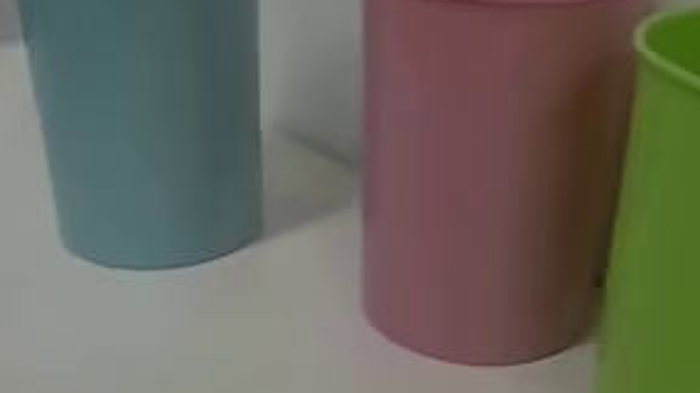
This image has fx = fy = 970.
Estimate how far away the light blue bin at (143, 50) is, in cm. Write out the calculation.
True span ≈ 14.2 cm
Edge pixels: (36, 84), (257, 79)
Span in the image = √((257 - 36)² + (84 - 79)²) = 221 px
Depth = focal length · true span / span in the image = 970 · 14.2 / 221 = 62.3 cm
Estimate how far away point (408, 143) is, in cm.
52.8
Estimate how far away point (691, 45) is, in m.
0.457
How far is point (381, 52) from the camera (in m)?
0.517
